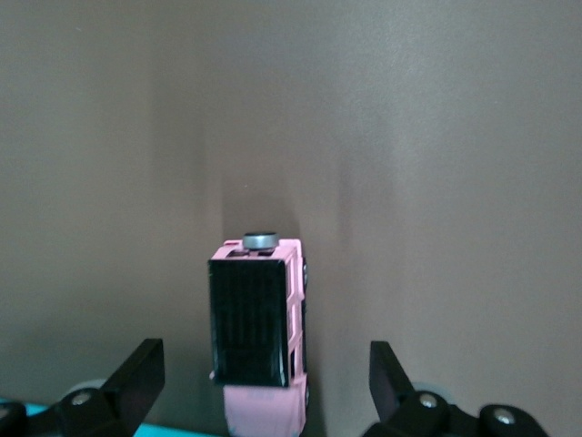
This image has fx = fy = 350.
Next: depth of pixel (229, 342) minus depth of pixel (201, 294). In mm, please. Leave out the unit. -62
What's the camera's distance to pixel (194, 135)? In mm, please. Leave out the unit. 229
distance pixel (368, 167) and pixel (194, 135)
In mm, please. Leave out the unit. 114
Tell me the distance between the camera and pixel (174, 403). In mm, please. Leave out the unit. 240
